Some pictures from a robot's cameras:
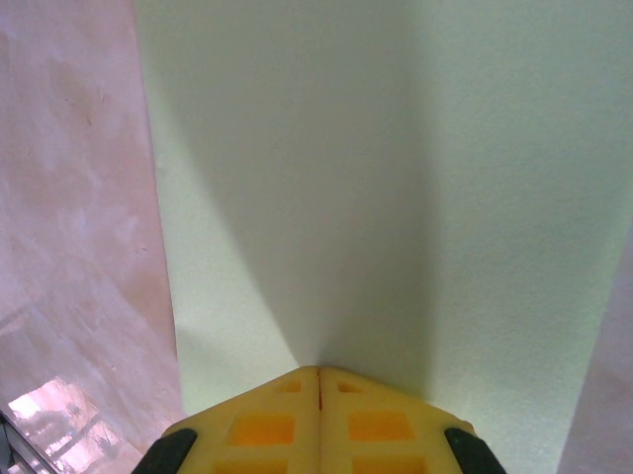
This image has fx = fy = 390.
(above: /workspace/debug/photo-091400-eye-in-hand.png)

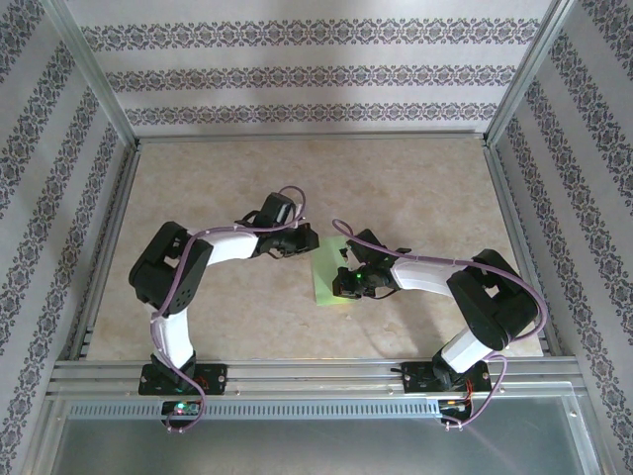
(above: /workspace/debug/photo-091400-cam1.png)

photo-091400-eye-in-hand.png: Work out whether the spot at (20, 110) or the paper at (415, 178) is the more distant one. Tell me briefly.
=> The spot at (20, 110) is deeper.
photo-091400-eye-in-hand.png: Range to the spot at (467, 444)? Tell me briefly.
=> Maybe 59 millimetres.
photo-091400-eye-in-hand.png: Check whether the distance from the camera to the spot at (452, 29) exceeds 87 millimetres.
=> No.
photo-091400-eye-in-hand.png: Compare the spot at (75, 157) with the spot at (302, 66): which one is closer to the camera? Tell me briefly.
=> Pretty sure it's the spot at (302, 66).
